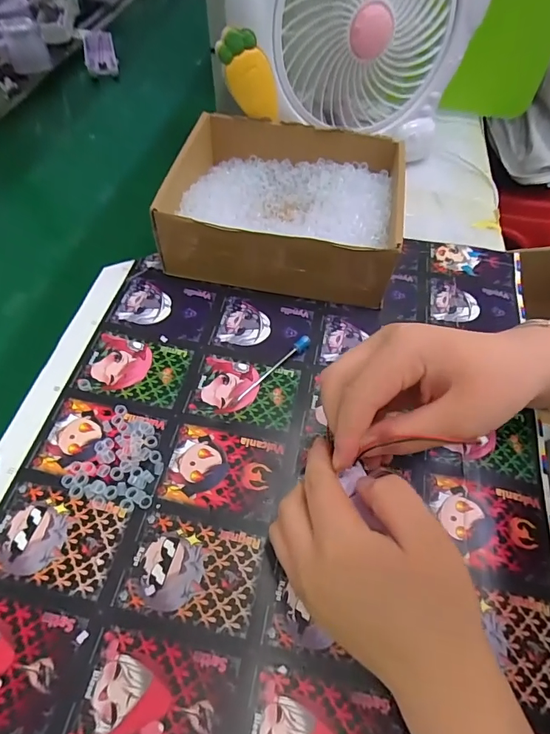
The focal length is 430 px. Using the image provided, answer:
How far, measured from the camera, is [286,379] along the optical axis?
347 mm

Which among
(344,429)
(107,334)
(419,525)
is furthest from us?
(107,334)

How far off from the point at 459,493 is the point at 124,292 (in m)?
0.320

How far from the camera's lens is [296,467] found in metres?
0.307

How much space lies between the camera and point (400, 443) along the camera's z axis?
226 millimetres

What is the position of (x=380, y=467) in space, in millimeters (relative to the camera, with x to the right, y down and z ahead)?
(61, 58, 245)

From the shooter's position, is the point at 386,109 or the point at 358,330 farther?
the point at 386,109

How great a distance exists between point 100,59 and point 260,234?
0.527m

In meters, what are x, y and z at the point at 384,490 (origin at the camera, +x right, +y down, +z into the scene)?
(0.056, 0.063, 0.218)

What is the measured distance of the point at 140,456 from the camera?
0.998 ft

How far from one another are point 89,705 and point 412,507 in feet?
0.666

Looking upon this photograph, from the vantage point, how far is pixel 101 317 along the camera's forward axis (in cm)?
36.9

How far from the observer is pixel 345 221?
40.0cm

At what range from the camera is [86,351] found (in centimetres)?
35.1

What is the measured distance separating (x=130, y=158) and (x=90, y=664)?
0.552m

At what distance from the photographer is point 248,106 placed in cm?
43.0

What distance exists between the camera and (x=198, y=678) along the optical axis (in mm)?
237

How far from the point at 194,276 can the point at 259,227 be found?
87 mm

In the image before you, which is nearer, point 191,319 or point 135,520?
point 135,520

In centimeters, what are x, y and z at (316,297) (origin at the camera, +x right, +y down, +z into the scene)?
(3.8, -6.5, 39.3)

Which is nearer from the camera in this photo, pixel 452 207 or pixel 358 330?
pixel 358 330

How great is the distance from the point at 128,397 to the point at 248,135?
299 mm

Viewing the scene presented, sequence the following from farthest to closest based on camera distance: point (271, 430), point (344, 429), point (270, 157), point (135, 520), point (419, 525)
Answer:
1. point (270, 157)
2. point (271, 430)
3. point (135, 520)
4. point (344, 429)
5. point (419, 525)
